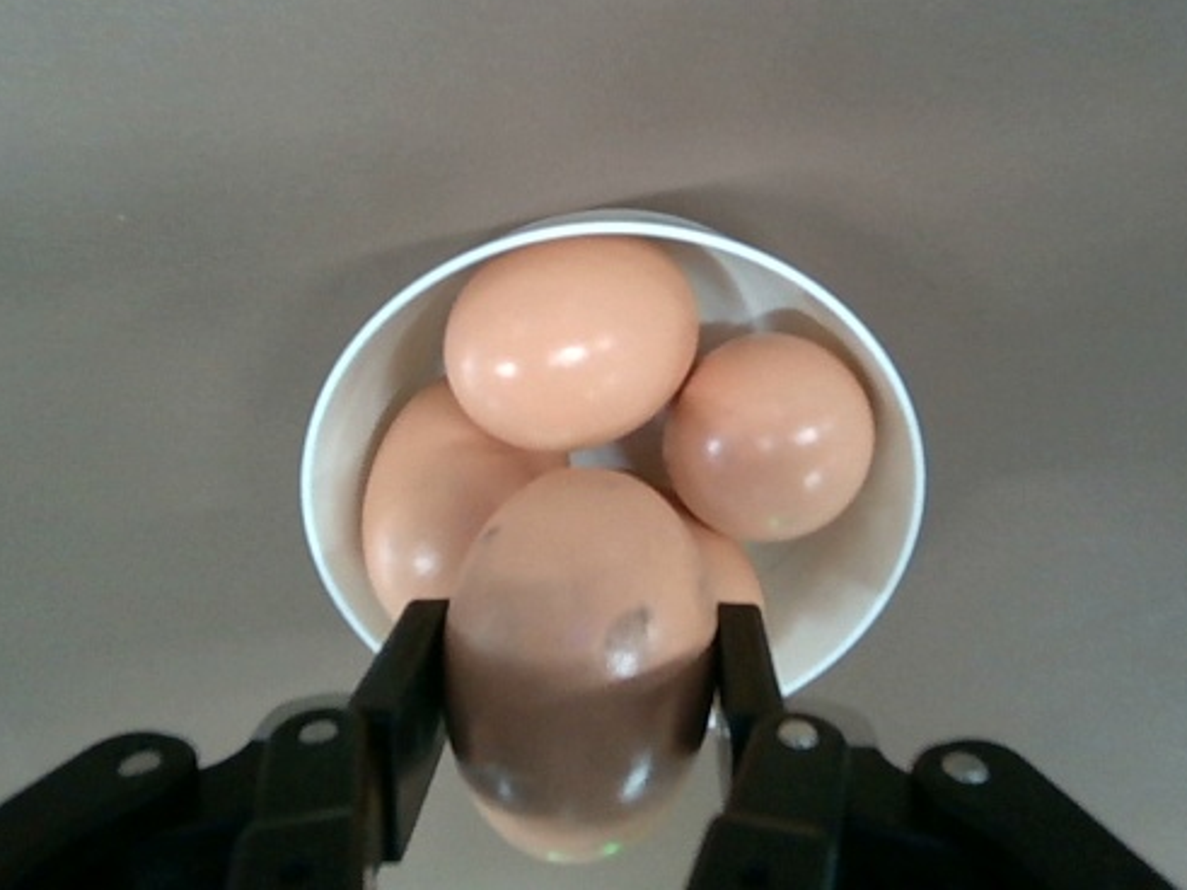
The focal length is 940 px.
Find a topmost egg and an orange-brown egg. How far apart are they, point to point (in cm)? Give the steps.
Topmost egg: pixel (571, 334), depth ≈ 16.2 cm
Orange-brown egg: pixel (769, 431), depth ≈ 17.3 cm
Offset across the image ≈ 4.0 cm
Depth offset = 17.3 - 16.2 = 1.1 cm
Straight-line distance = √(offset across the image² + depth offset²) = √(4.0² + 1.1²) = 4.1 cm
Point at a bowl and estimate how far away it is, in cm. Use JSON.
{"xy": [827, 581], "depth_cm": 19.8}
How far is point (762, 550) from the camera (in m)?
0.206
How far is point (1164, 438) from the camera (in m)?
0.230
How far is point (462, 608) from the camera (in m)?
0.143
